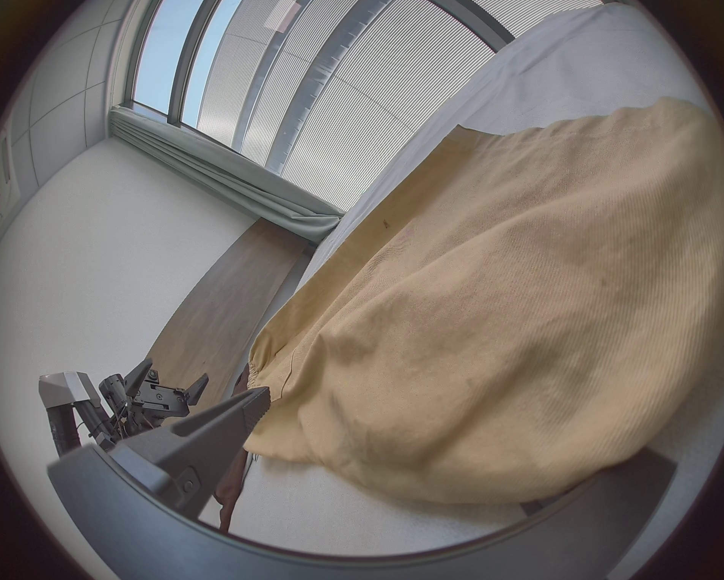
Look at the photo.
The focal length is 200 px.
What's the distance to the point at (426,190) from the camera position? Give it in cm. 18.2
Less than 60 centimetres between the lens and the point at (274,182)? No
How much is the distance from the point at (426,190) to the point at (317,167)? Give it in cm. 110.2
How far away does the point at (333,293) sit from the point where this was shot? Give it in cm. 24.8
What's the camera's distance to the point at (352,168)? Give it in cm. 101.4
